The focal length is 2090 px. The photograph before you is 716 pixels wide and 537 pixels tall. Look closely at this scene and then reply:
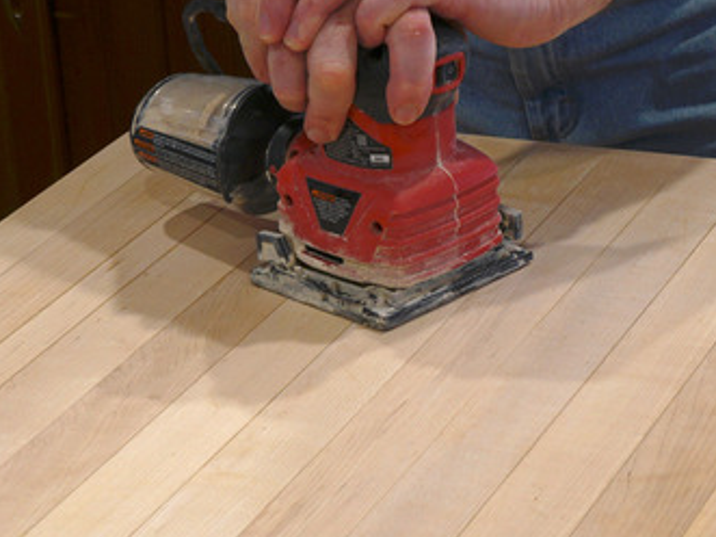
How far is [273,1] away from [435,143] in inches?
4.8

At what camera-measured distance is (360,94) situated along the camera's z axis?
3.81 feet

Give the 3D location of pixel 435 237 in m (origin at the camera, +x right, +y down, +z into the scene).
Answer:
(0.04, -0.02, 1.18)

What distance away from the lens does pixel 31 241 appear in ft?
4.20

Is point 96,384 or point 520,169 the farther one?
point 520,169

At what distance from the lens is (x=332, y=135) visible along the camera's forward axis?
3.86ft

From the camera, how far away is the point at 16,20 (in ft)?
7.22

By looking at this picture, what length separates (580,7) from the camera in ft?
4.09

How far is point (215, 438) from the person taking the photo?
105 centimetres

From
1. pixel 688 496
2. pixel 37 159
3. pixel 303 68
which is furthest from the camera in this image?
pixel 37 159

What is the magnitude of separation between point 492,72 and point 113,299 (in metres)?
0.42

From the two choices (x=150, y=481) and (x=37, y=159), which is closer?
(x=150, y=481)

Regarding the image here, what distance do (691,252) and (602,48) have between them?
306mm

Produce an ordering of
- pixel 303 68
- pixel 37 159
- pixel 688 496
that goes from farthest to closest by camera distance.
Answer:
pixel 37 159, pixel 303 68, pixel 688 496

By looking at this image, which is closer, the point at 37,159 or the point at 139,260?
the point at 139,260

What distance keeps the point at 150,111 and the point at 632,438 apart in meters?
0.42

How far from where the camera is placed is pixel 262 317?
118 cm

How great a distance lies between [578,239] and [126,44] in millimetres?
1031

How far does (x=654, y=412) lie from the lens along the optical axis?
3.42 feet

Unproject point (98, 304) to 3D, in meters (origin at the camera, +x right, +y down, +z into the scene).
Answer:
(-0.15, 0.02, 1.20)

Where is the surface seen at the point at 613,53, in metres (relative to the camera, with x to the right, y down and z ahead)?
(0.18, -0.15, 1.48)

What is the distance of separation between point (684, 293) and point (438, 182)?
0.50 feet

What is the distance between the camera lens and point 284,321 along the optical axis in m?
1.17
